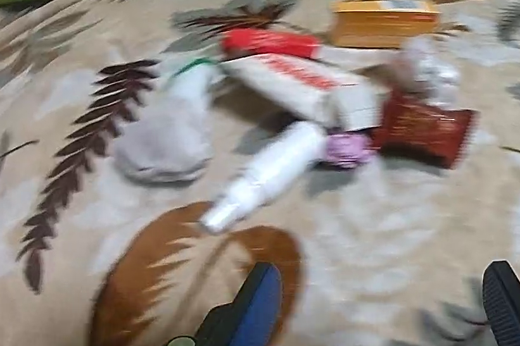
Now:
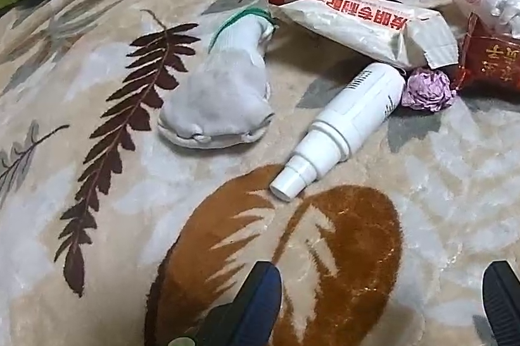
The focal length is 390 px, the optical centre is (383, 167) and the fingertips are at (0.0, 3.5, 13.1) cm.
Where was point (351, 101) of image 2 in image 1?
[277, 154]
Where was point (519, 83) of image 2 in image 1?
[430, 147]
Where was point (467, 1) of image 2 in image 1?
[398, 65]
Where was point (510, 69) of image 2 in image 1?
[423, 134]
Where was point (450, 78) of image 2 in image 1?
[371, 138]
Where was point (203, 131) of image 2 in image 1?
[150, 166]
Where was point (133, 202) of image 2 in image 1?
[87, 219]
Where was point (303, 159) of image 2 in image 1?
[229, 200]
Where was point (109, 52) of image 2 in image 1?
[78, 78]
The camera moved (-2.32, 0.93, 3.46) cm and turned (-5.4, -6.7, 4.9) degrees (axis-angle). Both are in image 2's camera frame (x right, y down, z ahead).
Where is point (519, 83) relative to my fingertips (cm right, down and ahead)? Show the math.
In image 1: (430, 147)
Lens distortion: too large to triangulate
Estimated depth ~ 23.2 cm
Right of the camera ~ 8.6 cm
Down from the camera ~ -5.3 cm
Offset = (right, down, depth) - fingertips = (8.6, -5.3, 23.2) - (0.0, 3.5, 13.1) = (8.6, -8.8, 10.1) cm
Between the fingers? no
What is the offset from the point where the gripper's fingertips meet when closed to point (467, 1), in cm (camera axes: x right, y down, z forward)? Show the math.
In image 1: (398, 65)
Lens distortion: too large to triangulate
Estimated depth ~ 27.7 cm
Right of the camera ~ 6.5 cm
Down from the camera ~ -12.8 cm
Offset = (right, down, depth) - fingertips = (6.5, -12.8, 27.7) - (0.0, 3.5, 13.1) = (6.5, -16.3, 14.6) cm
Between the fingers? no
